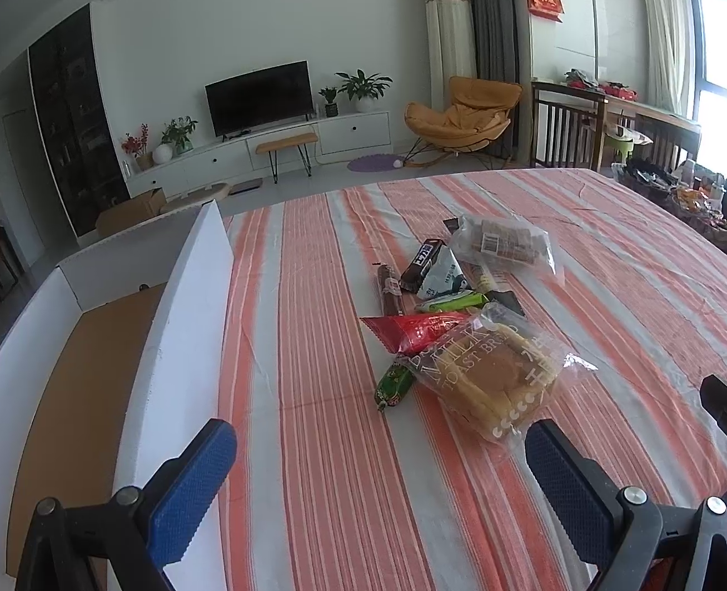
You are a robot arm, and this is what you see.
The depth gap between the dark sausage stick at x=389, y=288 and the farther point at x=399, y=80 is 2.18 m.
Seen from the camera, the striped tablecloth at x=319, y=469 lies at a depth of 0.22 m.
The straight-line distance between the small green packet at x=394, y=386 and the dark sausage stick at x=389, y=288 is 0.13 m.
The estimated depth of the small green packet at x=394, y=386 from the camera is 0.25 m.
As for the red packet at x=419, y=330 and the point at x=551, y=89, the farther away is the point at x=551, y=89.
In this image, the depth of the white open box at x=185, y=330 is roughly 0.25 m.
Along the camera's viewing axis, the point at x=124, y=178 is 2.36 m out.
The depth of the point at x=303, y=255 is 0.47 m.
